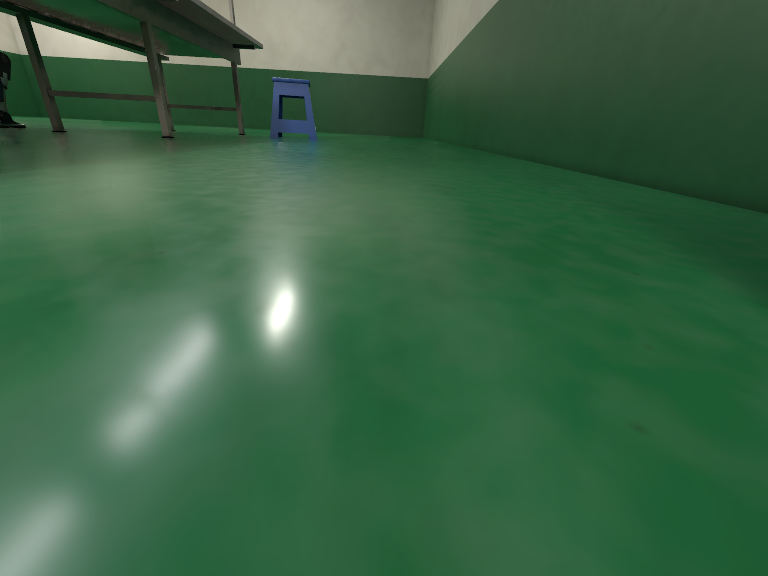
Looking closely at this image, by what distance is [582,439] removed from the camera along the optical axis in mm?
149

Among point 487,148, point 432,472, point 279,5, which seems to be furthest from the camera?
point 279,5

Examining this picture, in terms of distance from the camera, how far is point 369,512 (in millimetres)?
116

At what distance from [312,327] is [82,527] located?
0.133 metres

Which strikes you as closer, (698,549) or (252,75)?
(698,549)

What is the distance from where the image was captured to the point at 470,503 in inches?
4.74

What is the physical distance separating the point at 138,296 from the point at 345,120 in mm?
7104

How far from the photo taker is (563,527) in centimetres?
11.5

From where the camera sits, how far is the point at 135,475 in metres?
0.124

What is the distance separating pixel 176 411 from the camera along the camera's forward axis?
15.2 centimetres

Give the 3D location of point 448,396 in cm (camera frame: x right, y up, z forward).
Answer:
(3.2, -5.4, 16.9)

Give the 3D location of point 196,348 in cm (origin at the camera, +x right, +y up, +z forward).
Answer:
(-10.7, -3.4, 19.4)

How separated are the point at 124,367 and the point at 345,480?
5.25 inches

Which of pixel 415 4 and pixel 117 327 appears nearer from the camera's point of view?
pixel 117 327

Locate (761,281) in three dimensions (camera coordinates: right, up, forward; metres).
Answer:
(0.374, 0.006, 0.338)

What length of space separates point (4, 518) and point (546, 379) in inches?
8.79

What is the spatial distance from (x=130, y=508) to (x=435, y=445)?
11.0cm

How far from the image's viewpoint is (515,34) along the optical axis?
210.7 centimetres

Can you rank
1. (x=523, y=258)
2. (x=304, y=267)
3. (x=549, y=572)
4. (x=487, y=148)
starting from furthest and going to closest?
1. (x=487, y=148)
2. (x=523, y=258)
3. (x=304, y=267)
4. (x=549, y=572)

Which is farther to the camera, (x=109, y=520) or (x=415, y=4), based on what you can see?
(x=415, y=4)

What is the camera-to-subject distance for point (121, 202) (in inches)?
19.98

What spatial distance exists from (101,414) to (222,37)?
3.548m

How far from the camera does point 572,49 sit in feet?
4.775
